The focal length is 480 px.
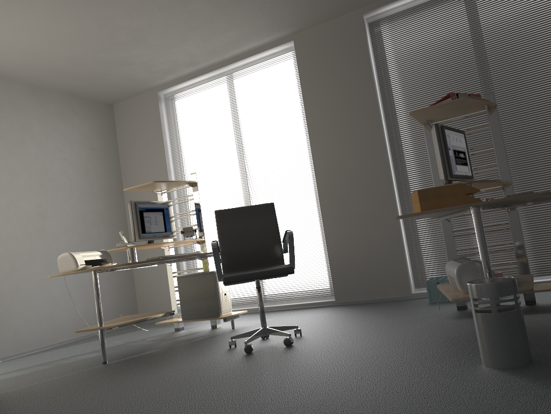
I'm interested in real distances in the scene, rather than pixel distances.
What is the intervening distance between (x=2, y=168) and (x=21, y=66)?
110cm

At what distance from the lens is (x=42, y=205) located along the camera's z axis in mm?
5355

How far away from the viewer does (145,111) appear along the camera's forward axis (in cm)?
631

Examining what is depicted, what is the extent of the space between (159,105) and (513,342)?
17.1 ft

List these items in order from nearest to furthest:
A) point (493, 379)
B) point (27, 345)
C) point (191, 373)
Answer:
1. point (493, 379)
2. point (191, 373)
3. point (27, 345)

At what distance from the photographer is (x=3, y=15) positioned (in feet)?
13.5

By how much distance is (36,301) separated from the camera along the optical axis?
5096mm

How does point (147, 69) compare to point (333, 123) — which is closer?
point (333, 123)

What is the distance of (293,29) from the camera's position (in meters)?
5.18

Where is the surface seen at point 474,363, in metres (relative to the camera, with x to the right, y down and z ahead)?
(0.92, 0.72, 2.20)

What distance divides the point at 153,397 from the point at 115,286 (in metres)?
3.86

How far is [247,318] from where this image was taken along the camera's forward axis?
5054mm

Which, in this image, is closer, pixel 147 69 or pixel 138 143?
pixel 147 69

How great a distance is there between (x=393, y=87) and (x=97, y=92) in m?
3.68

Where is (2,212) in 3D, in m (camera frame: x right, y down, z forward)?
(-2.82, 0.05, 4.95)

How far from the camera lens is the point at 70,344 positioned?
5.15 metres

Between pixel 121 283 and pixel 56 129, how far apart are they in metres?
2.06

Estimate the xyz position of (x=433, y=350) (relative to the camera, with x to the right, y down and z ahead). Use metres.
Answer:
(0.85, 0.76, 2.55)

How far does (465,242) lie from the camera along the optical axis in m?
4.49

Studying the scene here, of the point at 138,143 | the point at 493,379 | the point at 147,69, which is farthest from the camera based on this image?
the point at 138,143

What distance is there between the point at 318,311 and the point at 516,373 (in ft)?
9.55

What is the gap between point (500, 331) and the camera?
2.06 meters

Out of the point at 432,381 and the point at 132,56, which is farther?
the point at 132,56
